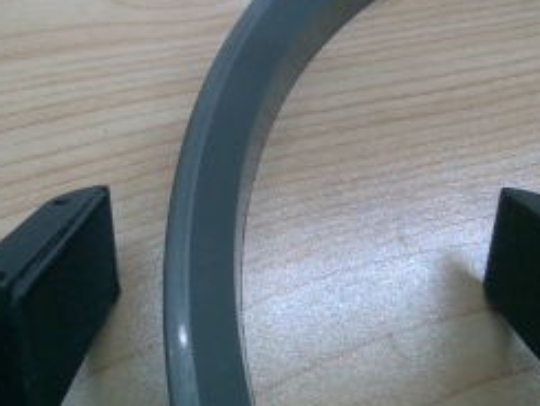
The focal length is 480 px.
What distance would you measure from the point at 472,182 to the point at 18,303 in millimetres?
101

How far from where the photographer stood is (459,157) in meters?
0.121

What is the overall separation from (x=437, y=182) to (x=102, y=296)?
0.265 feet

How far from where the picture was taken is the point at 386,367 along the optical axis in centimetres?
9.8

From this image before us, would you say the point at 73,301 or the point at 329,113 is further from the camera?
the point at 329,113

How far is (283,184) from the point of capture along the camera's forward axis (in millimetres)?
116

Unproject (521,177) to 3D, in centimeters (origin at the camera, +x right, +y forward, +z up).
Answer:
(6.2, 11.8, 0.6)

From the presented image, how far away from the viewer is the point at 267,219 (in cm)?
11.2

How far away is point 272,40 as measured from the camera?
10.5 cm

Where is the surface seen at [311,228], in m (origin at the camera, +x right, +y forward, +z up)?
(0.010, 0.111, -0.006)

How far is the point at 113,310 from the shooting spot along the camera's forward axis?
102mm

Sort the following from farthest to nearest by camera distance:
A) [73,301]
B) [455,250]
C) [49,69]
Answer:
[49,69], [455,250], [73,301]

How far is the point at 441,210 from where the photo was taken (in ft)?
0.374

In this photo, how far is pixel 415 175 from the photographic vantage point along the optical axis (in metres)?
0.118

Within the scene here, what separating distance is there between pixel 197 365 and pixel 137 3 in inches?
4.44

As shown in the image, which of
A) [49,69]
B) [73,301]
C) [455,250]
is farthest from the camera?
[49,69]

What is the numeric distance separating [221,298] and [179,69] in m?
0.076

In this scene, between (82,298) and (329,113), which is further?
(329,113)

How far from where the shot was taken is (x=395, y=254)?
109 mm

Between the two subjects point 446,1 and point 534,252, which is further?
point 446,1

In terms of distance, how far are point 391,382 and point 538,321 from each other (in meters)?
0.031

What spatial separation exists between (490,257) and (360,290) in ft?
0.091

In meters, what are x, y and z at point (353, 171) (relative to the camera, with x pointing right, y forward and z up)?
(0.021, 0.118, 0.008)
